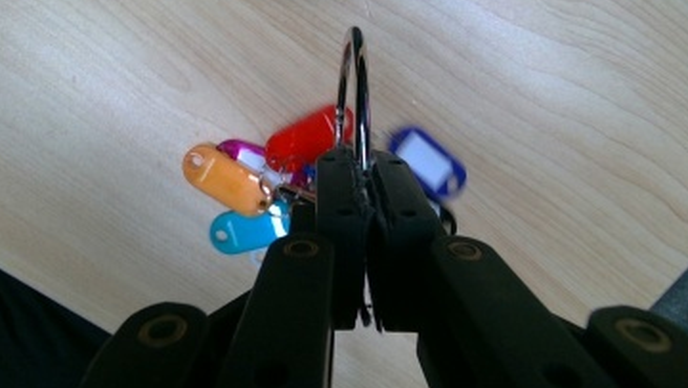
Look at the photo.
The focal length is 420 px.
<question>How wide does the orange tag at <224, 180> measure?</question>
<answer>2.0 cm</answer>
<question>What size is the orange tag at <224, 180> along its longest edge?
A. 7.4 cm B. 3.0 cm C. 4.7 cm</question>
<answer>C</answer>
